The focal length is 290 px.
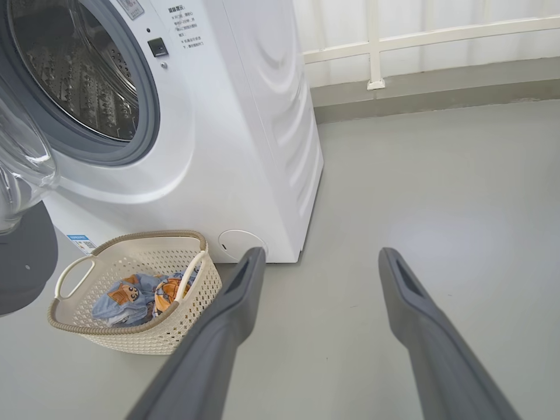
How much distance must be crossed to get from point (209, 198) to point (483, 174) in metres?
0.65

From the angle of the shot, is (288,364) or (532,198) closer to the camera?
(288,364)

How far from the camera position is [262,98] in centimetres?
46.8

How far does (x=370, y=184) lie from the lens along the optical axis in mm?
772

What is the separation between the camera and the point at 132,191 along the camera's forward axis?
591mm

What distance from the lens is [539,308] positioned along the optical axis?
16.02 inches

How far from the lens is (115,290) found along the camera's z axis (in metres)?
0.55

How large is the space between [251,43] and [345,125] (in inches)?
29.05

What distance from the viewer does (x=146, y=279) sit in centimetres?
59.8

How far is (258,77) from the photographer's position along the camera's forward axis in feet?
1.48

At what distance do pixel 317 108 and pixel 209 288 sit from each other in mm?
818

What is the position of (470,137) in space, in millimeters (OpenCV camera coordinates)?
(575, -220, 812)

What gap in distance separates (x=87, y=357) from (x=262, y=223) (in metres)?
0.44

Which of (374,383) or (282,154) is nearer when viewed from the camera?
(374,383)

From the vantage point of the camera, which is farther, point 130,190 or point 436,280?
point 130,190

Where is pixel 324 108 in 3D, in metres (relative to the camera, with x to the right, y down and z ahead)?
(0.175, -0.392, 1.104)

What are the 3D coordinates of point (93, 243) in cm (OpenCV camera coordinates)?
(-43.6, 7.9, 73.0)

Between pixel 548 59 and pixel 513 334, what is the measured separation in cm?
114.1

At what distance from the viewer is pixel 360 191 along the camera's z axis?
2.489ft

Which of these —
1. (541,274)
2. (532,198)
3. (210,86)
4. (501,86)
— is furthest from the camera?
(501,86)

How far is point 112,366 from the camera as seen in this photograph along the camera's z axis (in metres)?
0.57

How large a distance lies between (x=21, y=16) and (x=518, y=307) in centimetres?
94.9

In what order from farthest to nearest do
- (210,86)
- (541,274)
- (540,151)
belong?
(540,151)
(541,274)
(210,86)
